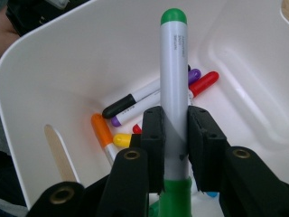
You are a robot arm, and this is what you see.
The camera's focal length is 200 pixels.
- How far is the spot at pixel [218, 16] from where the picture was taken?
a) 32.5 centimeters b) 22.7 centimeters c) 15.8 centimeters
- b
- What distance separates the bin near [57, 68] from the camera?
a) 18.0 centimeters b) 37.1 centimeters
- a
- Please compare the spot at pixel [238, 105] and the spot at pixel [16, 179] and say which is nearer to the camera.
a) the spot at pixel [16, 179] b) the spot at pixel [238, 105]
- b
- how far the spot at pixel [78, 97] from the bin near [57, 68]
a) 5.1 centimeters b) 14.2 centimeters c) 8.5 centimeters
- a
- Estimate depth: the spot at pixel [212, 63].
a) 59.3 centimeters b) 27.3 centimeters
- b
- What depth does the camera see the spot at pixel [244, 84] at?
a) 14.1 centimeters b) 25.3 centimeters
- b
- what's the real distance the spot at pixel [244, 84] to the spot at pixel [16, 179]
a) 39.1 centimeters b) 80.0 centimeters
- a
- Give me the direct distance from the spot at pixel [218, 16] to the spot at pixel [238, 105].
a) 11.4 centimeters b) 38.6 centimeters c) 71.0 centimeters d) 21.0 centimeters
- a
